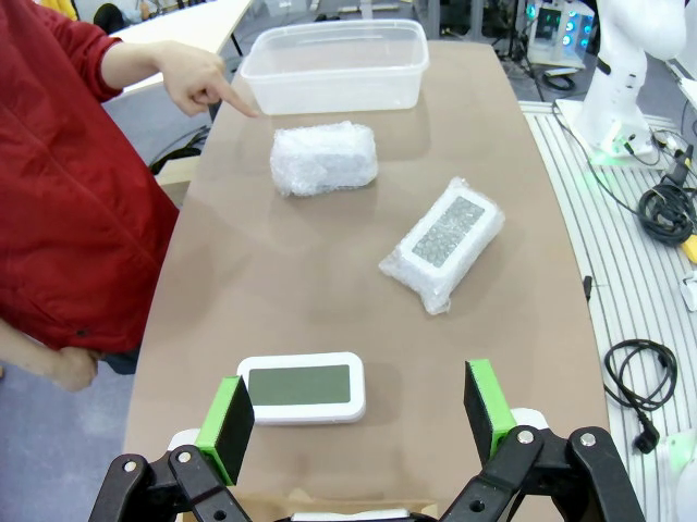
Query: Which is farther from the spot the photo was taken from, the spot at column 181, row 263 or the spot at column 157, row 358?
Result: Looks like the spot at column 181, row 263.
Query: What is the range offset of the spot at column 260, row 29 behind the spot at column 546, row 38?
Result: Something like 62.9 centimeters.
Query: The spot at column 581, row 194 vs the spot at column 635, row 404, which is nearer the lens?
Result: It looks like the spot at column 635, row 404 is nearer.
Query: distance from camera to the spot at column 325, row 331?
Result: About 47.6 centimeters.
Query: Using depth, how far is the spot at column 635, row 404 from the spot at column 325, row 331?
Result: About 48.9 centimeters.
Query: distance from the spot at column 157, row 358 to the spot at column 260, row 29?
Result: 313.7 centimeters
